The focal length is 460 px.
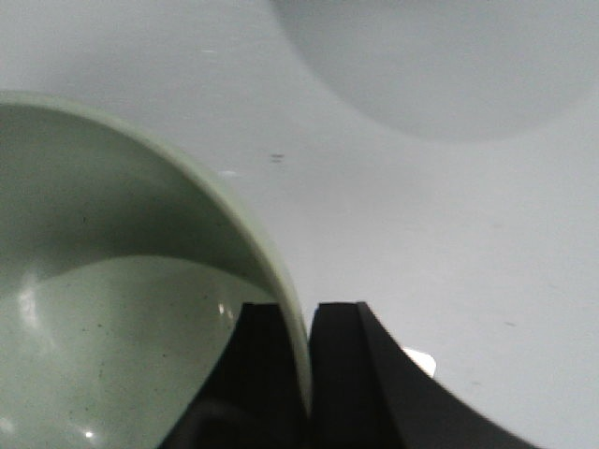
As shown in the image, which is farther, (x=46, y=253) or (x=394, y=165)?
(x=394, y=165)

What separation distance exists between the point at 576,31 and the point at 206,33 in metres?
0.17

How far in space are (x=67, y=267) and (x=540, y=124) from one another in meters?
0.21

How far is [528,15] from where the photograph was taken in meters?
0.22

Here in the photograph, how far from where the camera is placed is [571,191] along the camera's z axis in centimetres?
22.1

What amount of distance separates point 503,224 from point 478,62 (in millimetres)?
78

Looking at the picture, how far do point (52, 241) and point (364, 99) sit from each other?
0.15m

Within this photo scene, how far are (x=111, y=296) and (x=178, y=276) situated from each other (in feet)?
0.08

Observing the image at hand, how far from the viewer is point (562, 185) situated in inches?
8.71

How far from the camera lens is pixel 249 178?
8.85 inches

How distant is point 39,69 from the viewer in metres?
0.23

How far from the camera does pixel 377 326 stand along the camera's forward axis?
9.9cm

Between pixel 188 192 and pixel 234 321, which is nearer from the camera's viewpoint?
pixel 234 321

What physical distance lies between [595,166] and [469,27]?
8.9 centimetres

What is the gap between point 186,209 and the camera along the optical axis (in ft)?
0.52

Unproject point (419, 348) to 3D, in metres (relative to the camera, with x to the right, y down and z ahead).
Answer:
(0.060, 0.066, 0.225)

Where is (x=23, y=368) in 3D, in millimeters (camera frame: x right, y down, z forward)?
(-94, 54, 161)

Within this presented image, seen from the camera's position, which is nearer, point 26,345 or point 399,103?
point 26,345

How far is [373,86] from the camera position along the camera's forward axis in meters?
0.22

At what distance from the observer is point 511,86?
221 mm

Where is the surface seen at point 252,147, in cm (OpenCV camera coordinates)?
(-2.2, -3.2, 22.4)
